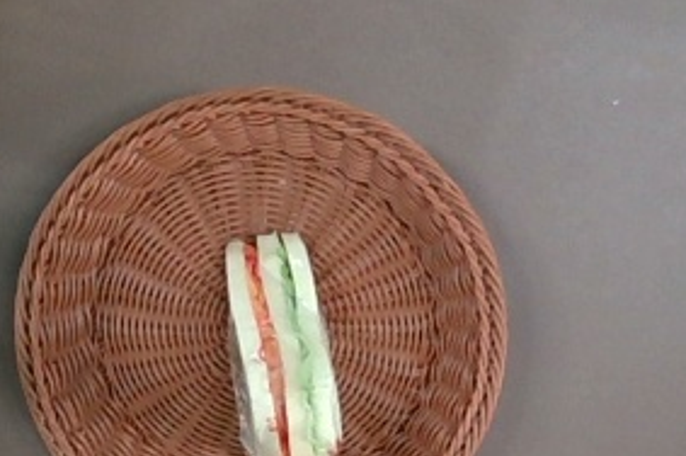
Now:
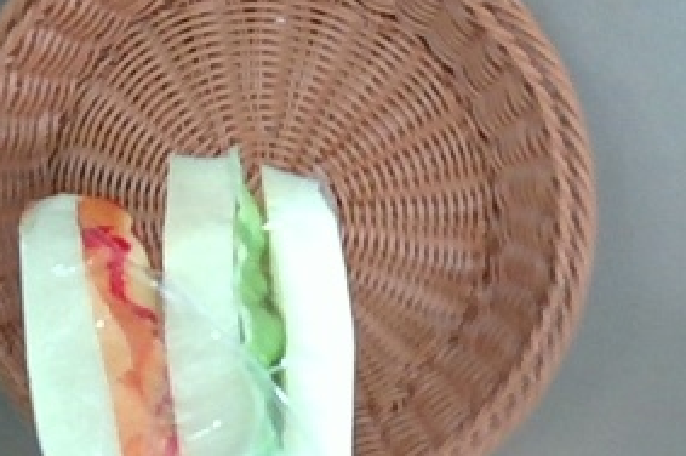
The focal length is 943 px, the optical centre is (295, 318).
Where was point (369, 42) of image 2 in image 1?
[347, 202]
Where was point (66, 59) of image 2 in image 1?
[120, 200]
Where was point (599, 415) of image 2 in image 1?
out of view
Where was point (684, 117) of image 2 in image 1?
[579, 271]
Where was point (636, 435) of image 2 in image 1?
out of view
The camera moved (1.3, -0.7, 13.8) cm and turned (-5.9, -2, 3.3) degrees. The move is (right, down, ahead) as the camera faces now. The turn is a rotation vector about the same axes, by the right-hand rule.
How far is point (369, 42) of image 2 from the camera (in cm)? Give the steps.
In image 1: (347, 202)
Lens distortion: small
Without the rotation = (347, 202) rotated by (5.9, 2, -3.3) degrees = (372, 98)
Parallax in y = 98 - 42 = 56 px
Pixels from centre = 98 - 318 = -220 px
Depth = (focal length · move down - pixels from centre · move ahead) / parallax = (943 · (-0.7) - (-220) · 13.8) / 56 = (-660.1 - (-3036)) / 56 = 2375.9 / 56 = 42.4 cm
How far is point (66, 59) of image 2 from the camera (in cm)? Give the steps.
In image 1: (120, 200)
Lens distortion: small
Without the rotation = (120, 200) rotated by (5.9, 2, -3.3) degrees = (142, 110)
Parallax in x = 142 - 66 = 76 px
Pixels from centre = 142 - 295 = -153 px
Depth = (focal length · move right - pixels from centre · move ahead) / parallax = (943 · 1.3 - (-153) · 13.8) / 76 = (1225.9 - (-2111.4)) / 76 = 3337.3 / 76 = 43.9 cm
